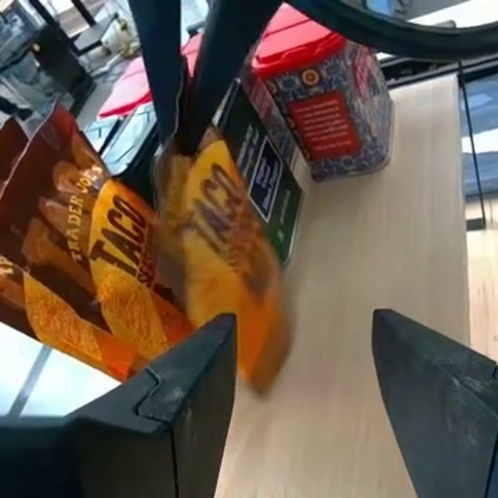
<question>How far across, left or right, is the orange-brown packet @ (71, 227) from the jaws?</question>
<answer>Left by 3.1 inches.</answer>
<question>how far ahead along the gripper direction is the orange-brown packet @ (71, 227)</question>
<answer>2.3 inches.</answer>
